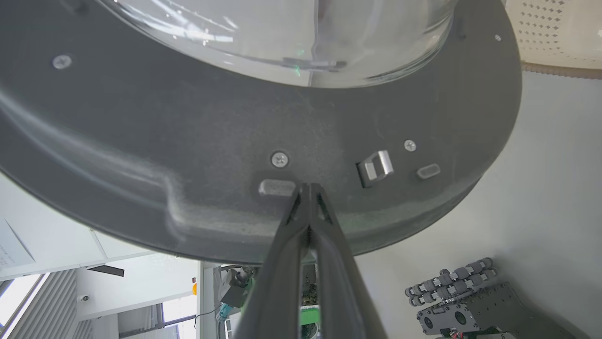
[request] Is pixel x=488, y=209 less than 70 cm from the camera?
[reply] yes
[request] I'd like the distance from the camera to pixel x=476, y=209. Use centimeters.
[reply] 52.8 cm
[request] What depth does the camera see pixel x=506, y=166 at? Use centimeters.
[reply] 47.4 cm
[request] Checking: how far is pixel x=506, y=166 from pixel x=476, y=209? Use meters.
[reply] 0.112 m
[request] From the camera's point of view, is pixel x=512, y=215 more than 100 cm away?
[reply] no
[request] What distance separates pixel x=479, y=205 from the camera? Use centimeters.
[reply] 52.2 cm
